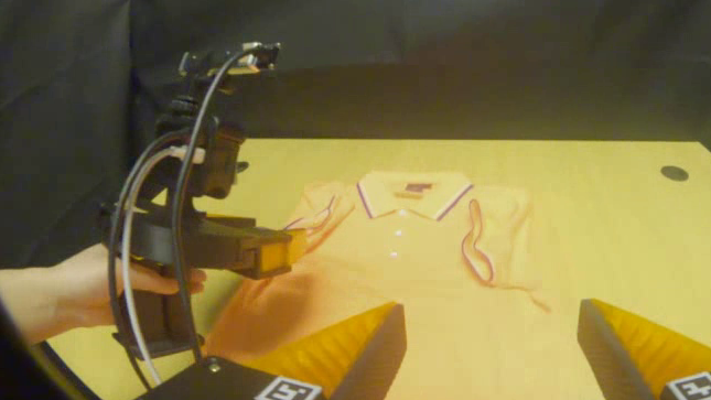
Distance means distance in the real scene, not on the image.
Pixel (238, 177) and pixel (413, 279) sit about 43.6 cm from each other.
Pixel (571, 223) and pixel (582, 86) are 31.6 cm apart.
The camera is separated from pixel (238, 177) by 67.2 cm.
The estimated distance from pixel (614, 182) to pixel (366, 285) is 41.7 cm.
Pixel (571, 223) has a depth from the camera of 39.7 cm.
